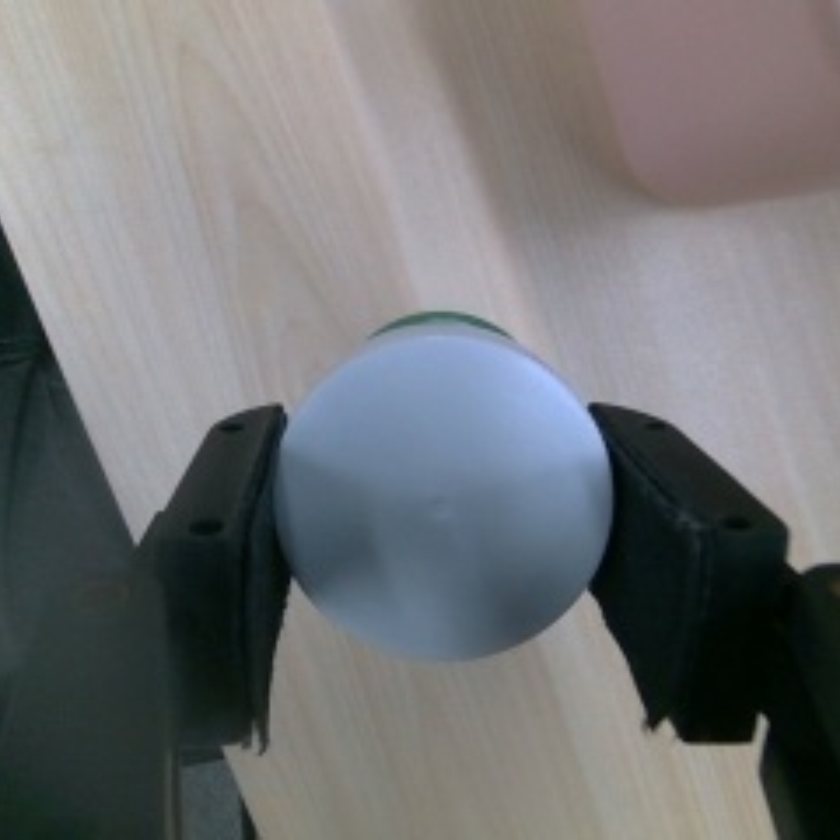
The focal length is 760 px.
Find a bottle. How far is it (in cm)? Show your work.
Pixel: (439, 495)
Edges: (324, 378), (559, 613)
Size in the image = sqrt((559 - 324)**2 + (613 - 378)**2) = 332 px
Physical size ~ 3.8 cm
Depth = focal length * physical size / size in the image = 760 * 3.8 / 332 = 8.7 cm
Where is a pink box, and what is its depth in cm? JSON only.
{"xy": [747, 106], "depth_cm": 11.1}
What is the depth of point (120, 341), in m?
0.23
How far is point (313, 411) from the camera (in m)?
0.09
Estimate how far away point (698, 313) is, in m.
0.21
